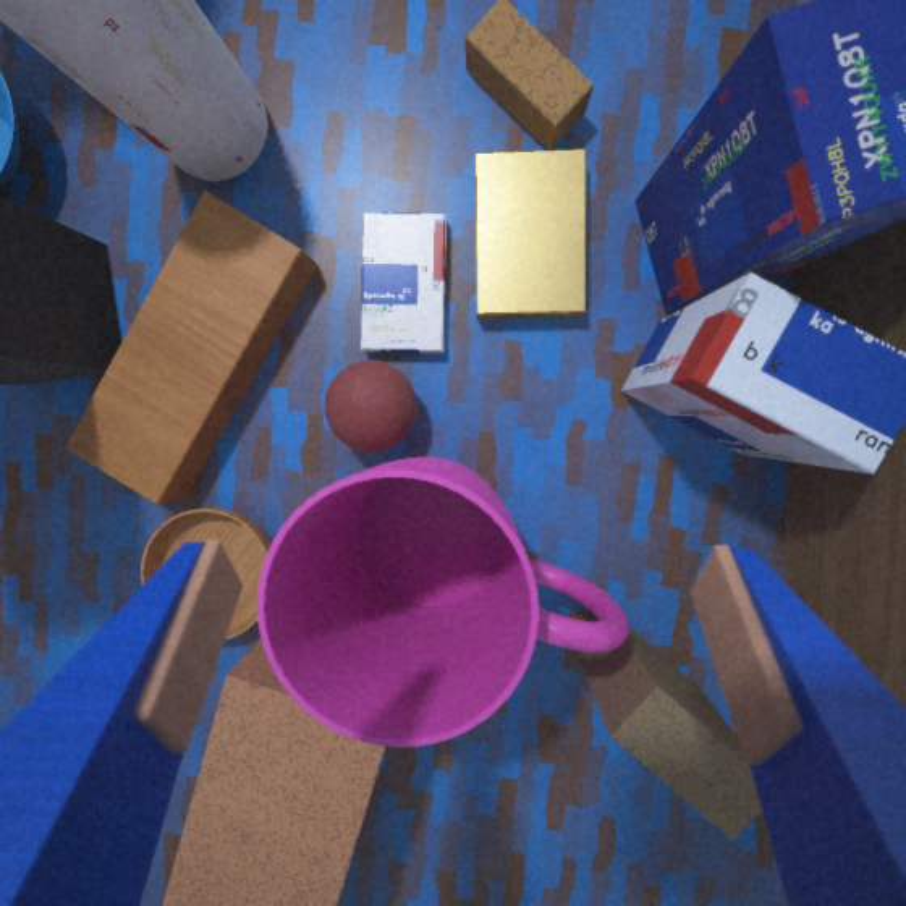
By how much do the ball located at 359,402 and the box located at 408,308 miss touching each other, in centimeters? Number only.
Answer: 0.8
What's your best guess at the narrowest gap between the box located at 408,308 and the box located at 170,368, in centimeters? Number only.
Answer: 2.4
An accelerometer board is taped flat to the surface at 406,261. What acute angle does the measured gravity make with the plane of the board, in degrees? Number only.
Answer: 90
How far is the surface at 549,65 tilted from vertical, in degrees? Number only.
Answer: 90
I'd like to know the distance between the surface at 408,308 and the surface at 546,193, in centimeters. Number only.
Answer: 8.2
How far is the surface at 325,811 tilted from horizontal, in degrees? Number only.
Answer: 0
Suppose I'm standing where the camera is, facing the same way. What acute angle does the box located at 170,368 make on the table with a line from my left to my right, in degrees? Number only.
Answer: 59
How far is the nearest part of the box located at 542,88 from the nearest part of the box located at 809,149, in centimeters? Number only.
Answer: 4.6
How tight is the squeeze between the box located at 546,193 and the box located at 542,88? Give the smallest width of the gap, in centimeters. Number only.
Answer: 0.5
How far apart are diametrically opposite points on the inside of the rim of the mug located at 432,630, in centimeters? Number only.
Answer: 8.2
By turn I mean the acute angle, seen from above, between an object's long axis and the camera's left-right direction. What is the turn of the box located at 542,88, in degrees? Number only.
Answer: 44
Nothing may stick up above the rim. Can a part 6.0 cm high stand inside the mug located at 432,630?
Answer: yes
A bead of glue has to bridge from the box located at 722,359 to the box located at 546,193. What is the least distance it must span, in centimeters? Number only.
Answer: 3.4
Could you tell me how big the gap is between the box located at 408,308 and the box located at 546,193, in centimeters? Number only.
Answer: 1.4
